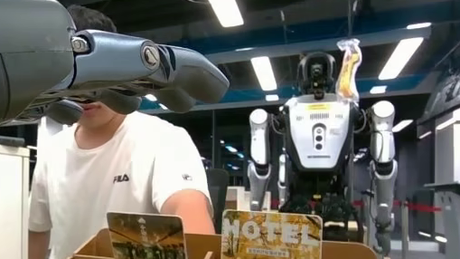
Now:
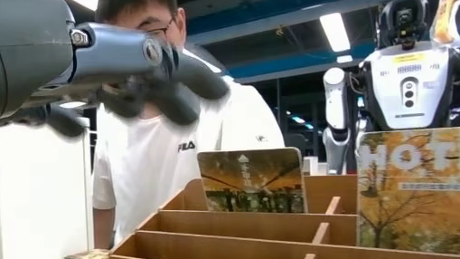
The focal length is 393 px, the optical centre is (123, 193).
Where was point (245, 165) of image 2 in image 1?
[143, 225]
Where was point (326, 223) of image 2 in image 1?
out of view
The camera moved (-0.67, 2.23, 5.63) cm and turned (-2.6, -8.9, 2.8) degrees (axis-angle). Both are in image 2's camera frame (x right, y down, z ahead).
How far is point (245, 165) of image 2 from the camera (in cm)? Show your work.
In image 1: (143, 225)
Lens distortion: small
With the camera's turn undone = (143, 225) rotated by (2.6, 8.9, -2.8) degrees = (206, 205)
Parallax in y = 205 − 165 = 40 px
Pixels from centre = 205 − 193 = 12 px
Depth = (focal length × move down − pixels from centre × move ahead) ÷ parallax = (393 × 2.23 − 12 × 5.63) ÷ 40 = (876.39 − 67.56) ÷ 40 = 808.83 ÷ 40 = 20.2 cm
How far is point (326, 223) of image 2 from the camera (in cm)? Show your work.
In image 1: out of view, so can't triangulate
Estimated depth ≈ 18.2 cm
